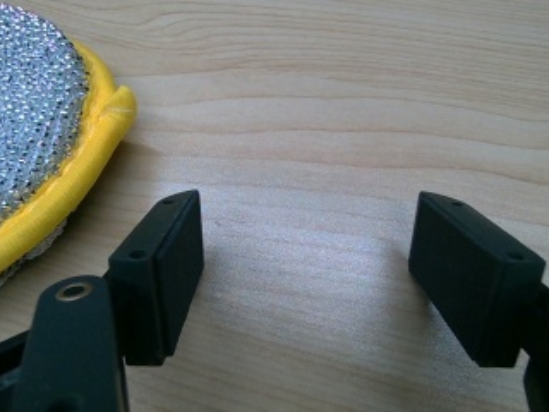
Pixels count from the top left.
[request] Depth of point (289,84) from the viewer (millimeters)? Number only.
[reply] 145
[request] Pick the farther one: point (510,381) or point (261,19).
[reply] point (261,19)
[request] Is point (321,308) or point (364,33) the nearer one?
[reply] point (321,308)
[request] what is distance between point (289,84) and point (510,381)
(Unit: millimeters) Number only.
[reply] 119
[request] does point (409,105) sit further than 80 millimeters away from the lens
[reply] yes
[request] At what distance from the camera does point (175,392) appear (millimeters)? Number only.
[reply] 96
